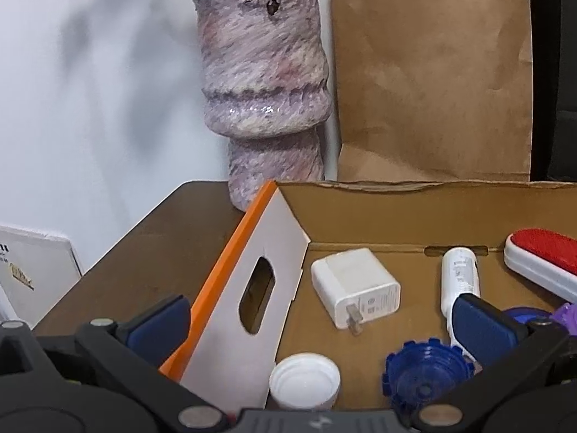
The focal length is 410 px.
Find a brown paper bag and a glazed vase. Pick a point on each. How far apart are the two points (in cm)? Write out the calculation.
Brown paper bag: pixel (433, 43), depth ≈ 36.8 cm
Glazed vase: pixel (264, 65), depth ≈ 35.2 cm
Difference in the image plane ≈ 16.1 cm
Depth difference = 36.8 − 35.2 = 1.6 cm
Distance = √(difference in the image plane² + depth difference²) = √(16.1² + 1.6²) = 16.2 cm
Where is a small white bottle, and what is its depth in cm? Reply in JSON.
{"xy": [460, 276], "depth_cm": 28.0}
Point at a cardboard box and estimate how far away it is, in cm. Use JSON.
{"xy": [292, 224], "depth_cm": 34.9}
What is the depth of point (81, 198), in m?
0.654
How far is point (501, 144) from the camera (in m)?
0.375
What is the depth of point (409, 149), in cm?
41.1
